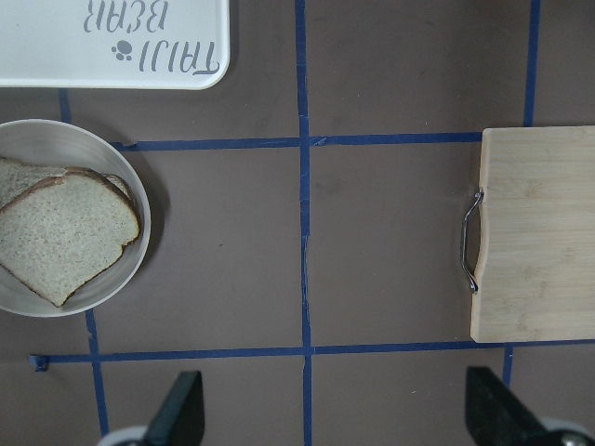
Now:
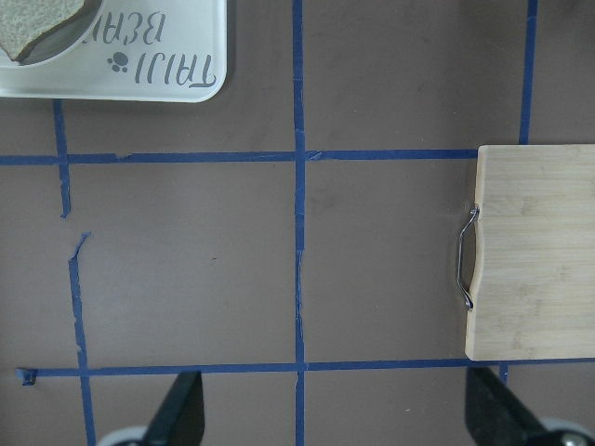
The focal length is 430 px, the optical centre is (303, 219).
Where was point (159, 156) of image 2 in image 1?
[164, 144]
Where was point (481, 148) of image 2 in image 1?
[485, 131]
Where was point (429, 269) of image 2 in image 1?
[434, 253]
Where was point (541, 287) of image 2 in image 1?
[546, 269]
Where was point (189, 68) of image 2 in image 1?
[192, 55]
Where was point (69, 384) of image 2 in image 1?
[81, 369]
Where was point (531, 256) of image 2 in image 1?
[536, 239]
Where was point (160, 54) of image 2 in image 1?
[163, 42]
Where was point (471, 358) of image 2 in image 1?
[476, 340]
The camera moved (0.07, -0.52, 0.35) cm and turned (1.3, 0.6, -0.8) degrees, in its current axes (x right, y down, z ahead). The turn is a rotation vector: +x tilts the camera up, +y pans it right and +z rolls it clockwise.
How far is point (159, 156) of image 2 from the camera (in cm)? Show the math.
In image 1: (164, 144)
Lens distortion: small
With the camera's turn undone = (164, 144) rotated by (-1.3, -0.6, 0.8) degrees = (161, 152)
Disparity in y = 152 - 156 = -4 px, too small to triangulate
Estimated depth ≈ 44.5 cm
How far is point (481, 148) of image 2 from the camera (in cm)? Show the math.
In image 1: (485, 131)
Lens distortion: small
With the camera's turn undone = (485, 131) rotated by (-1.3, -0.6, 0.8) degrees = (480, 144)
Disparity in y = 144 - 148 = -4 px, too small to triangulate
Estimated depth ≈ 45.0 cm
